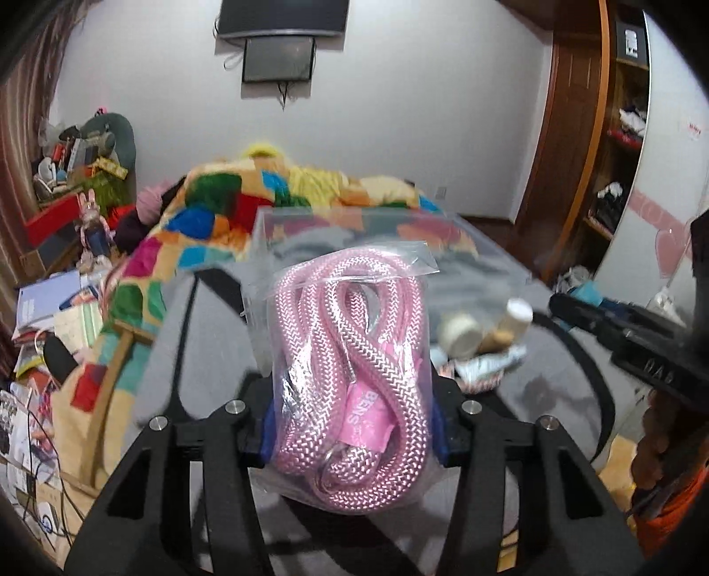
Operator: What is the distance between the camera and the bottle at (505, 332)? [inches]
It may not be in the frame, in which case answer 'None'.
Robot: 8.2
